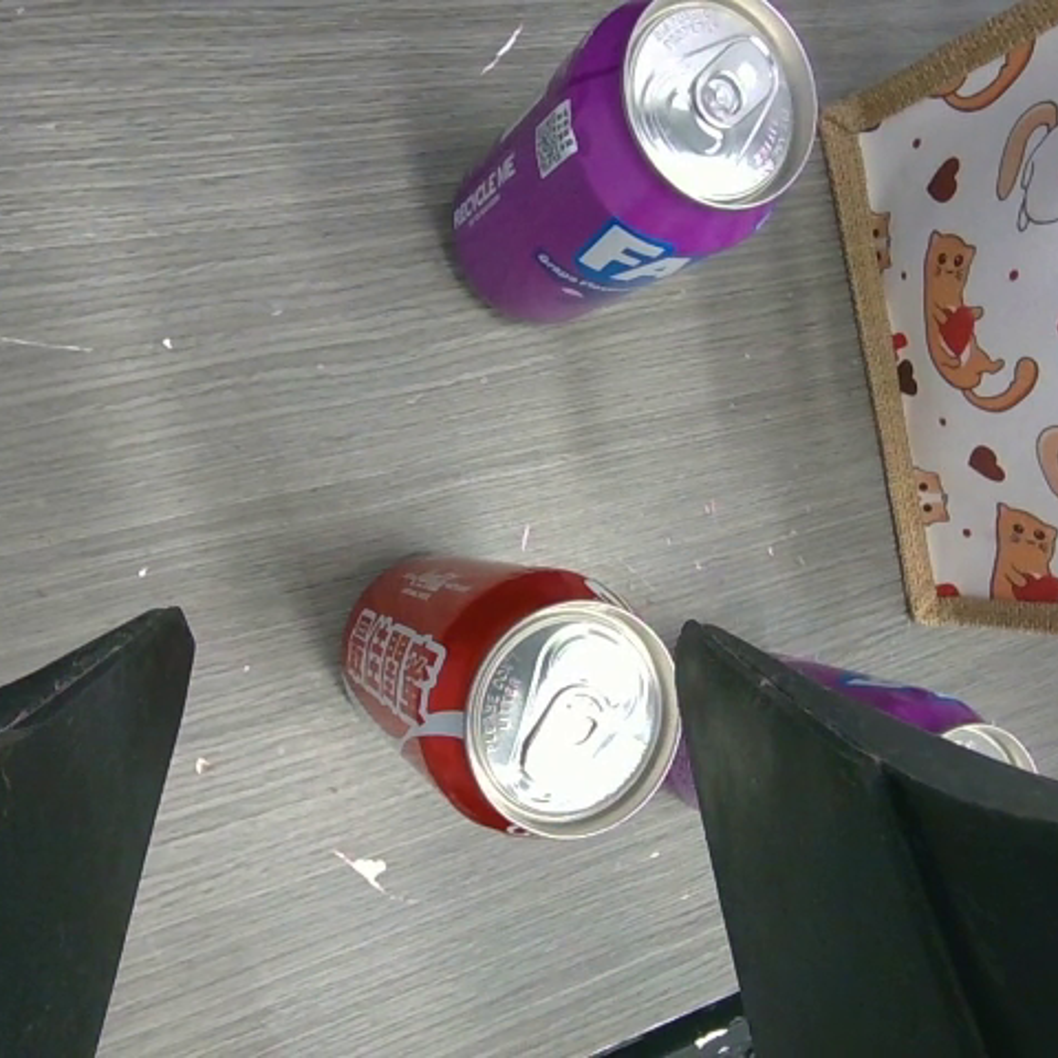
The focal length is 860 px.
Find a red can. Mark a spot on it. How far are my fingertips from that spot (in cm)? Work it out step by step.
Where the fingertips would meet: at (428, 633), depth ~ 14.9 cm
Red can: at (519, 684), depth ~ 18.7 cm
Ahead = object depth - fingertip depth = 18.7 - 14.9 = 3.8 cm
Right of the fingertips ~ 1.9 cm
Down from the fingertips ~ 1.5 cm
Distance = sqrt(ahead**2 + right**2 + down**2) = sqrt(3.8**2 + 1.9**2 + 1.5**2) = 4.5 cm
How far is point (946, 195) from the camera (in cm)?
31.4
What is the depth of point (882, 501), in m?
0.364
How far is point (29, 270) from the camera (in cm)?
26.0
